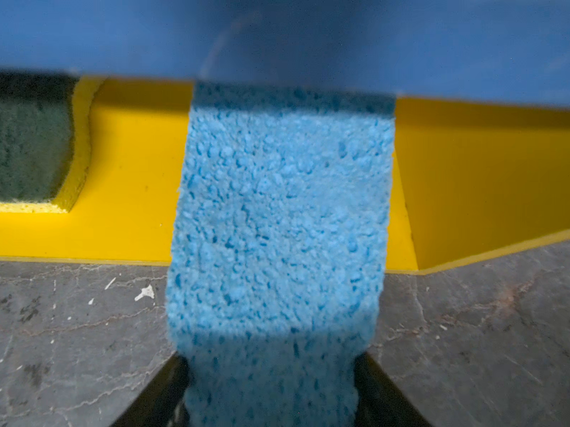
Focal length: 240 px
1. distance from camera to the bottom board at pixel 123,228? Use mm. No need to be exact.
141 mm
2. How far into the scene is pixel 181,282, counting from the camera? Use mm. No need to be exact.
77 mm
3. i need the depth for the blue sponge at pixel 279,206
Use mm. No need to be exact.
81 mm
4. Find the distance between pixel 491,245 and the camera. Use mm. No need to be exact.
109 mm
